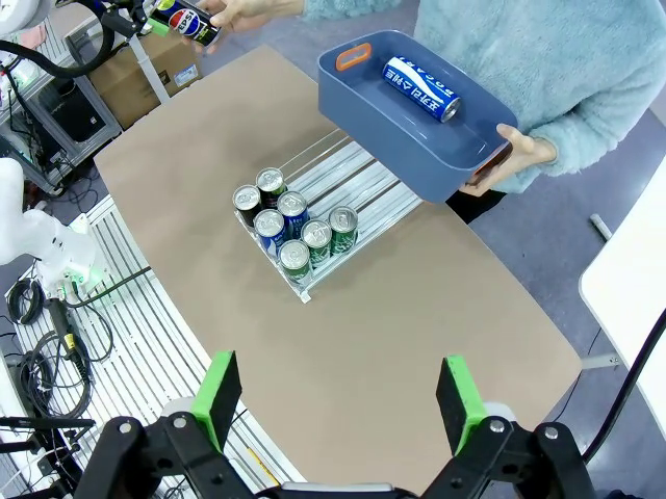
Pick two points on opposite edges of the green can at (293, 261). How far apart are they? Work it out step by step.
True size ≈ 4.8 cm
Opposite edges: (280, 261), (309, 261)
Size in pixels = 309 − 280 = 29 px
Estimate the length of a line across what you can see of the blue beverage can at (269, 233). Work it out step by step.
True size ≈ 4.5 cm
Opposite edges: (260, 238), (284, 227)
Size in pixels = √((284 − 260)² + (238 − 227)²) = 26 px
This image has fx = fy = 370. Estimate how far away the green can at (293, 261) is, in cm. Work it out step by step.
Depth = focal length × true size / size in pixels = 370 × 4.8 / 29 = 61.2 cm
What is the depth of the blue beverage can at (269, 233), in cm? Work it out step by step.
Depth = focal length × true size / size in pixels = 370 × 4.5 / 26 = 64.0 cm
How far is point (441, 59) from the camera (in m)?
0.534
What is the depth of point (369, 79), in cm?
61.0
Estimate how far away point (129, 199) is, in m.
0.813
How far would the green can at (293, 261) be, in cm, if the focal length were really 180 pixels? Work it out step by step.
Depth = focal length × true size / size in pixels = 180 × 4.8 / 29 = 29.8 cm
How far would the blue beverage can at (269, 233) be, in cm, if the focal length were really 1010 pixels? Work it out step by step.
Depth = focal length × true size / size in pixels = 1010 × 4.5 / 26 = 174.8 cm
